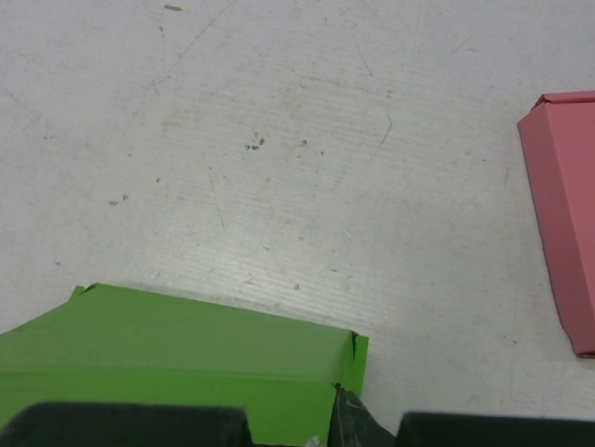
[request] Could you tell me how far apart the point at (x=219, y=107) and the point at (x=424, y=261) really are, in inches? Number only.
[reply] 5.5
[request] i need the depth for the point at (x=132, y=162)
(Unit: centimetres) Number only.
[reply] 25.2
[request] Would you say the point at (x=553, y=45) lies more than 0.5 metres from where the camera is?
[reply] No.
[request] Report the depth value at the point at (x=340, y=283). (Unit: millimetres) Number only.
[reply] 220
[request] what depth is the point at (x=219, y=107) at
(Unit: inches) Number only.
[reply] 10.2
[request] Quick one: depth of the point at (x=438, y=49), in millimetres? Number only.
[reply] 260
